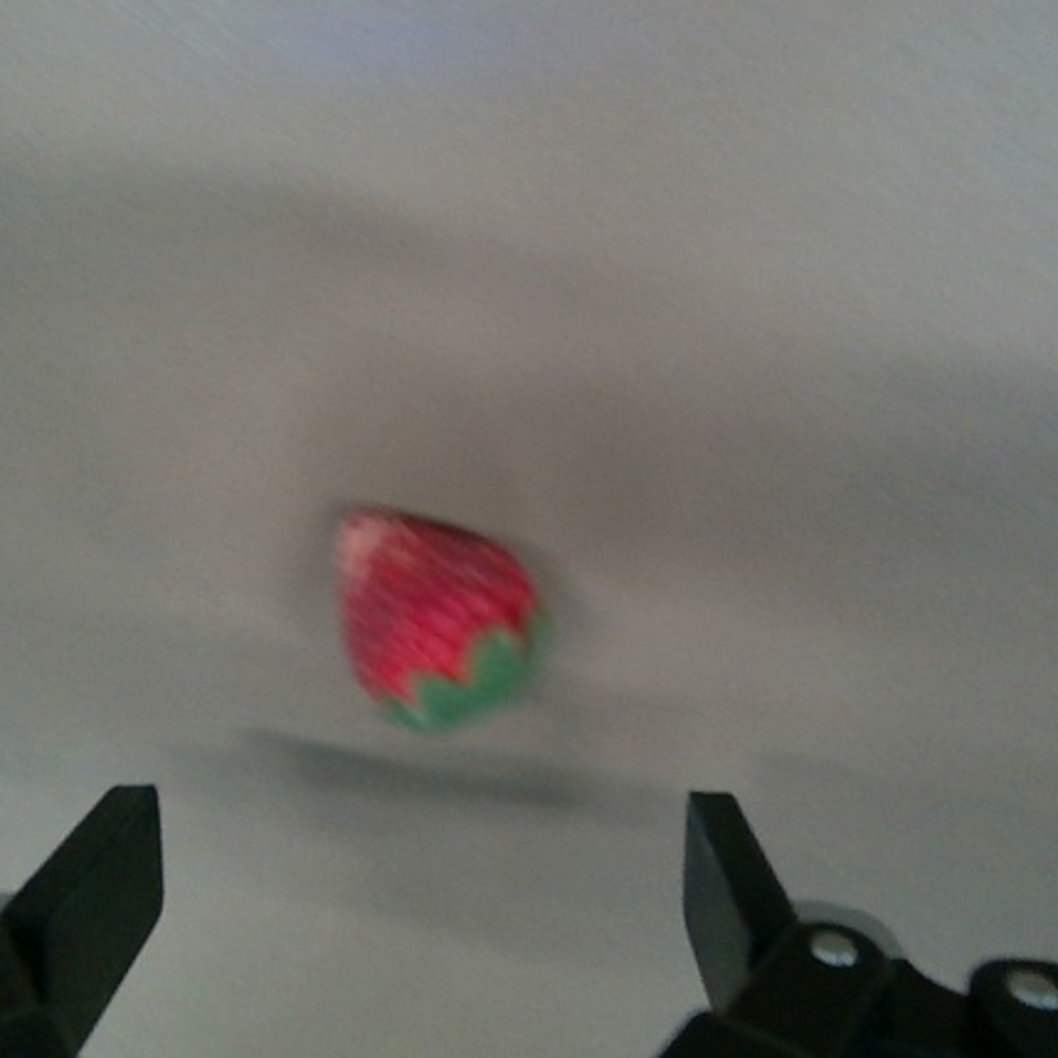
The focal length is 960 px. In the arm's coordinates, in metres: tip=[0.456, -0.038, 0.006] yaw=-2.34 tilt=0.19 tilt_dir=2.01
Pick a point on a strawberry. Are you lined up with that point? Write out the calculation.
Strawberry: at (442, 620)
Spot straight below the gripper: (439, 775)
Offset right in the image ≈ 0.005 m
Offset up in the image ≈ 0.044 m
Image right, in the arm's axes = (cos(yaw), sin(yaw)) = (cos(-2.34), sin(-2.34)) = (-0.696, -0.718)
Image up, in the arm's axes = (-sin(yaw), cos(yaw)) = (0.718, -0.696)
Move = offset right × image right + offset up × image up = 0.005 × (-0.696, -0.718) + 0.044 × (0.718, -0.696) = (0.028, -0.034) m
New position = tip + move = (0.456, -0.038) + (0.028, -0.034) = (0.484, -0.072) m
Length of the move = √(0.028² + (-0.034)²) = 0.044 m
Lined up (within 0.02 m)? 0.044 ≥ 0.02, so no
